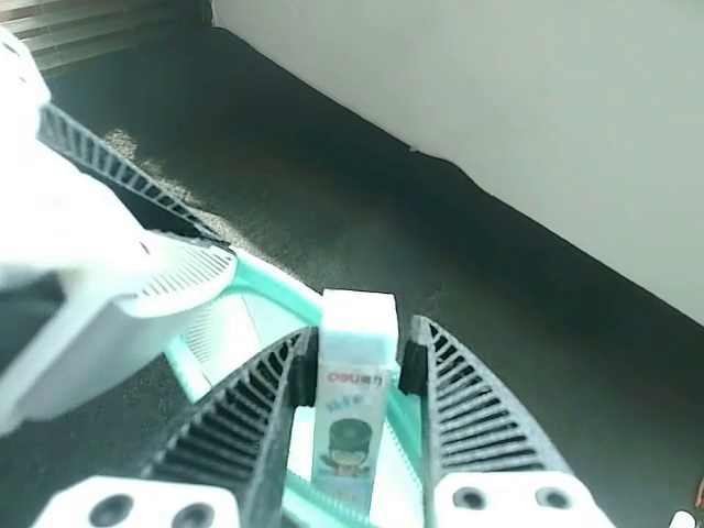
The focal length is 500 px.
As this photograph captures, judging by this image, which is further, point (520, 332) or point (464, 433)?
point (520, 332)

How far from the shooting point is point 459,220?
500 millimetres

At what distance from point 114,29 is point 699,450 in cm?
77.1

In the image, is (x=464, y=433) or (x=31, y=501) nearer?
(x=464, y=433)

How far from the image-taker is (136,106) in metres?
0.59

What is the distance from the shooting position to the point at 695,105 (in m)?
0.36

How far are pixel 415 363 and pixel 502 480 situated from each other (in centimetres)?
4.5

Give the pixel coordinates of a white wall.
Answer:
(527, 120)

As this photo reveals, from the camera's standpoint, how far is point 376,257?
46.2 cm

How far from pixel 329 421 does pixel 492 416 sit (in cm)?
5.1

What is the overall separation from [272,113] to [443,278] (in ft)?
1.00

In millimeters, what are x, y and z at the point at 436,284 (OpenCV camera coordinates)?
(80, 25, 443)

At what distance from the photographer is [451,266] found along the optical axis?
0.46m

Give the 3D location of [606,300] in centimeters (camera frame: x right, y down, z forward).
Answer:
(22.5, 3.8, 43.4)

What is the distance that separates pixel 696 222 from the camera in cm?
40.4

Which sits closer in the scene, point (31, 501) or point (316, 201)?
point (31, 501)

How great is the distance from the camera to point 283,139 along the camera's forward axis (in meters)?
0.58

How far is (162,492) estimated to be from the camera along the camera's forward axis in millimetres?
69
